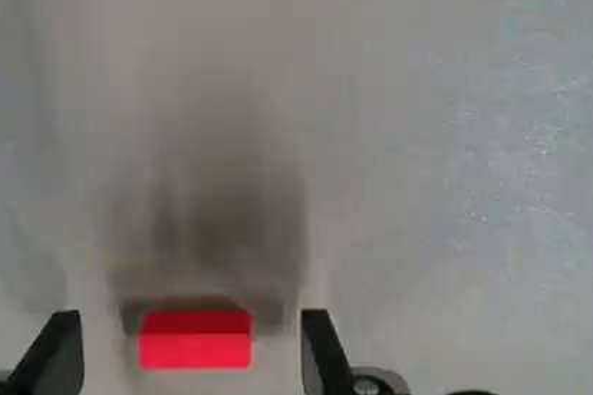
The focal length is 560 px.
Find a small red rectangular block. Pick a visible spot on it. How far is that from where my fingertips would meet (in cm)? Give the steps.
Where the fingertips would meet: pixel (195, 329), depth ≈ 15.6 cm
Small red rectangular block: pixel (174, 339), depth ≈ 15.6 cm
Ahead = object depth - fingertip depth = 15.6 - 15.6 = 0.0 cm
Right of the fingertips ≈ -0.6 cm
Down from the fingertips ≈ 0.3 cm
Straight-line distance = √(ahead² + right² + down²) = √(0.0² + (-0.6)² + 0.3²) = 0.7 cm
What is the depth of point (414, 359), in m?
0.164
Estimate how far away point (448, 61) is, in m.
0.145
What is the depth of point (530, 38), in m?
0.142
